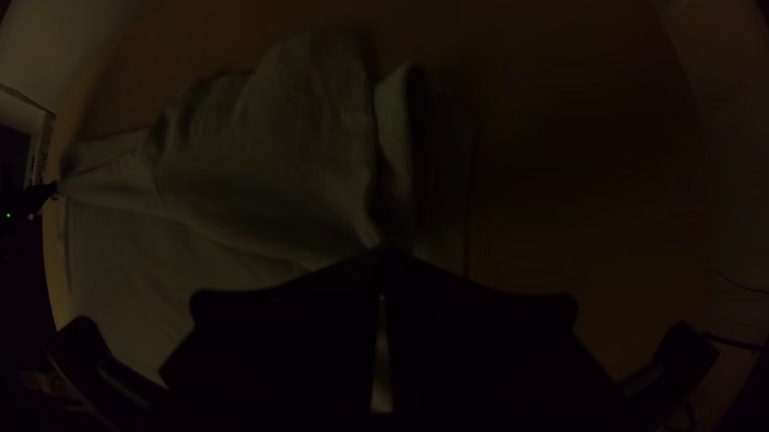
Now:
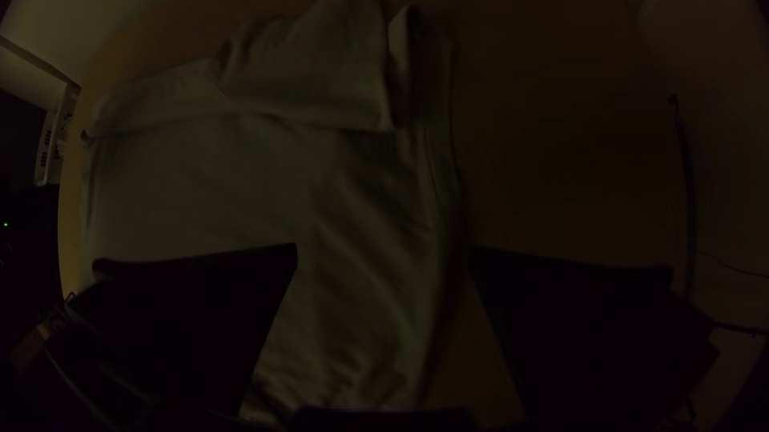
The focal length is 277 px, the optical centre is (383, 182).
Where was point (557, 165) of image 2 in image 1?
[593, 298]
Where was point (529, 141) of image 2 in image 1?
[567, 275]
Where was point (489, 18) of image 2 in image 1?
[524, 75]
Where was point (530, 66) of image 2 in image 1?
[578, 158]
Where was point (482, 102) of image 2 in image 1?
[513, 226]
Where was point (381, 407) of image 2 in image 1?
out of view
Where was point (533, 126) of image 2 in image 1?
[573, 253]
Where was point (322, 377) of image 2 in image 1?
out of view
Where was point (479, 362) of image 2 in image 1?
out of view
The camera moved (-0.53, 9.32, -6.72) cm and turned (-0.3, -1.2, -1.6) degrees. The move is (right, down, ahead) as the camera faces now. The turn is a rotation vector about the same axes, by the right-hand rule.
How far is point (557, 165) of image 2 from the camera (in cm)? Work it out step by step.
Match in image 1: (593, 298)
Lens distortion: too large to triangulate
Estimated depth ~ 19.4 cm
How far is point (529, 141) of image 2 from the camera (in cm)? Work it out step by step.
Match in image 1: (567, 275)
Lens distortion: too large to triangulate
Estimated depth ~ 20.0 cm
